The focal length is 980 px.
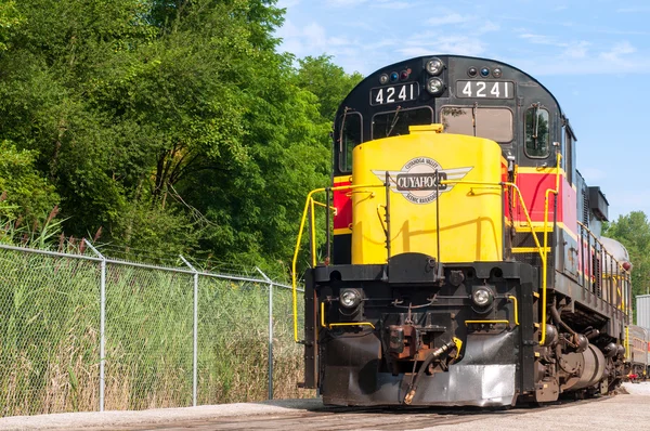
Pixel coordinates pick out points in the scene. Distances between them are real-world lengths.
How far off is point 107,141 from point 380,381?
1627 centimetres

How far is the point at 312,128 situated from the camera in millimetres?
38062

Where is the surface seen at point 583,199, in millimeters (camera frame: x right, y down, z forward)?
(4366, -265, 16562)

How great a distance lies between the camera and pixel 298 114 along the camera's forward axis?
3716 centimetres

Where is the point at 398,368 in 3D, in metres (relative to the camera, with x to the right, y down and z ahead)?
(0.81, 1.69, 10.80)

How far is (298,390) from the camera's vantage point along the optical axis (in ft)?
55.2

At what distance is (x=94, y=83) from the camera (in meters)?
25.1

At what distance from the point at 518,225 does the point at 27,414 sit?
6128 millimetres

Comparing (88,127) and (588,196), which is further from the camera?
(88,127)

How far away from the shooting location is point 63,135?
24.2 meters

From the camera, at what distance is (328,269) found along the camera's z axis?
11.4m

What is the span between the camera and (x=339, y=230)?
1270 cm

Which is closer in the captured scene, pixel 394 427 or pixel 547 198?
pixel 394 427

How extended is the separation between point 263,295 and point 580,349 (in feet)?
18.4

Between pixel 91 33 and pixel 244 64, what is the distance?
8411 millimetres

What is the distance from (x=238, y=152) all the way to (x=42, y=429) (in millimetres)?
21970

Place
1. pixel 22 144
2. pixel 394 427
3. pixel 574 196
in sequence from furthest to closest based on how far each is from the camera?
pixel 22 144, pixel 574 196, pixel 394 427

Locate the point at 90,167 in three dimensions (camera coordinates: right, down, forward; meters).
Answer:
(-6.01, -1.23, 25.11)

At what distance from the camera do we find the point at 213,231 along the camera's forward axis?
105 ft

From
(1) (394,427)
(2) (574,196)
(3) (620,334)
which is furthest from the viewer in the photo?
(3) (620,334)

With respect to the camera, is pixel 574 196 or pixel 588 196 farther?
pixel 588 196

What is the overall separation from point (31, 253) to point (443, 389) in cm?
492

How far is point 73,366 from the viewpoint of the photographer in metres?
11.4
